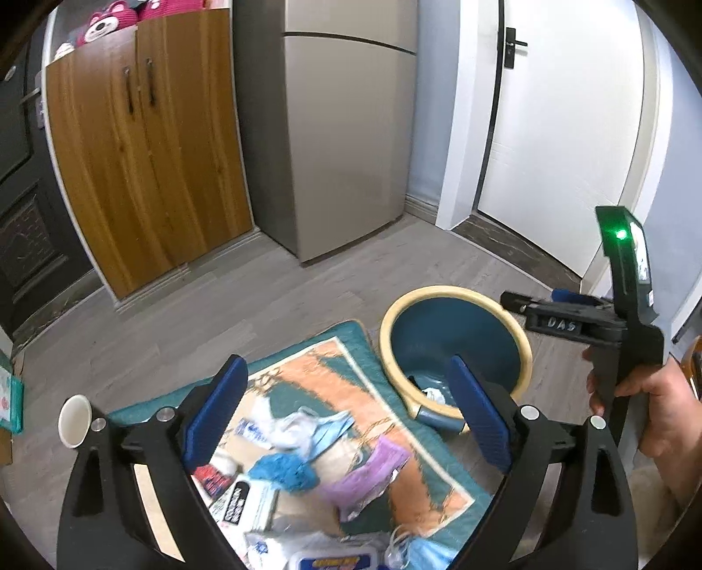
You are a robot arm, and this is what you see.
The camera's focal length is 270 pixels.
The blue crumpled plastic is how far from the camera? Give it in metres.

0.258 metres

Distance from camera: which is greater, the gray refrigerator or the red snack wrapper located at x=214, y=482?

The gray refrigerator

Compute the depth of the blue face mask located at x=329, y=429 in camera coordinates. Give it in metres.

0.294 metres

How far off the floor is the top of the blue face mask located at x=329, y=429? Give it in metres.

0.269 metres

